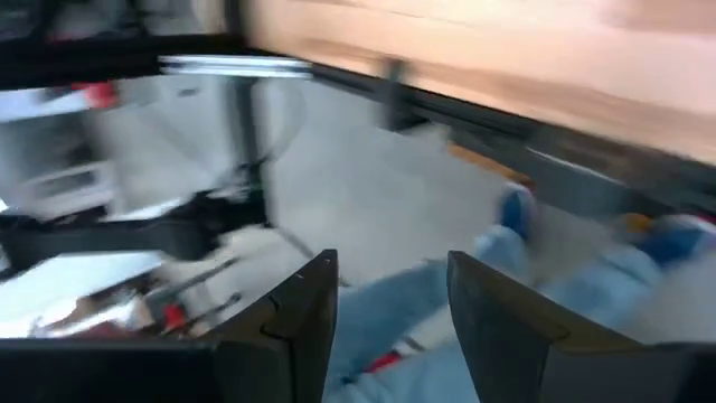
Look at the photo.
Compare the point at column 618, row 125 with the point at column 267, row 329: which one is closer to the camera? The point at column 267, row 329
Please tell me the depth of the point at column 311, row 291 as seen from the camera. 3 inches
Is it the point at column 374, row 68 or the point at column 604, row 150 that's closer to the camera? The point at column 604, row 150
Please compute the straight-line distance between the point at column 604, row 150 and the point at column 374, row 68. 8 inches
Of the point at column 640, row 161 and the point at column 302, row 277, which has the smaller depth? The point at column 302, row 277
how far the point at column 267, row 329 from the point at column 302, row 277 1 inch
